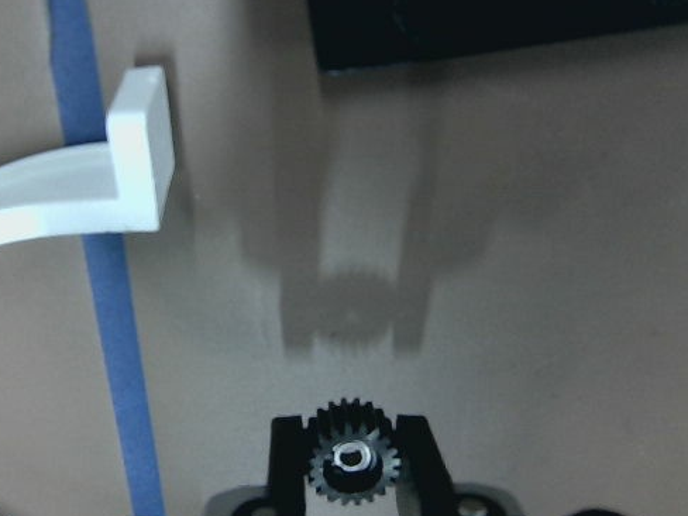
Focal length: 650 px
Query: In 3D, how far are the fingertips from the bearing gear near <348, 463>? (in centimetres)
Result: 0.5 cm
